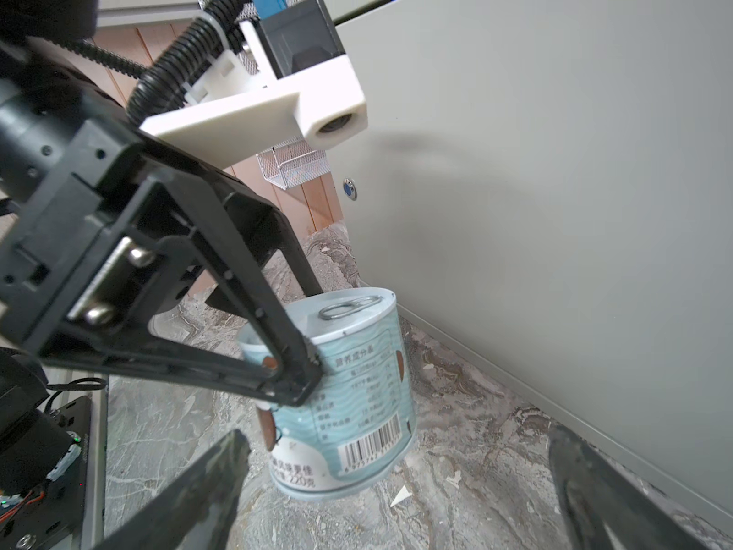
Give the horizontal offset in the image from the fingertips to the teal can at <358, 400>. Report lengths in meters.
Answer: left: 0.014 meters
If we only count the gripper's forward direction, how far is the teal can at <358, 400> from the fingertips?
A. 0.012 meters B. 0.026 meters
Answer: B. 0.026 meters
